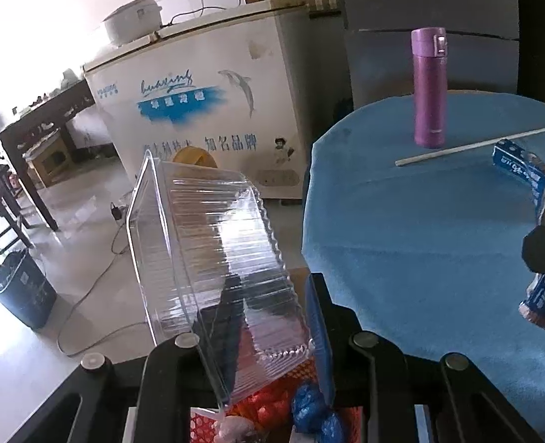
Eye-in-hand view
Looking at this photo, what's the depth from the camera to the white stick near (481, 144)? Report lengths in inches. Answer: 19 inches.
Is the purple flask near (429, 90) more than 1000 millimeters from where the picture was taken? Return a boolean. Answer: False
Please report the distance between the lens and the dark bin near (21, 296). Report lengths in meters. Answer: 1.02 meters.
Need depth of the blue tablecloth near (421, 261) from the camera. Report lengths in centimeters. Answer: 33 centimeters.
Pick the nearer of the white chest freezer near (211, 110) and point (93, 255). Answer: The white chest freezer near (211, 110).
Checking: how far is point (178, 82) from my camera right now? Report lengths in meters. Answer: 1.15 meters.
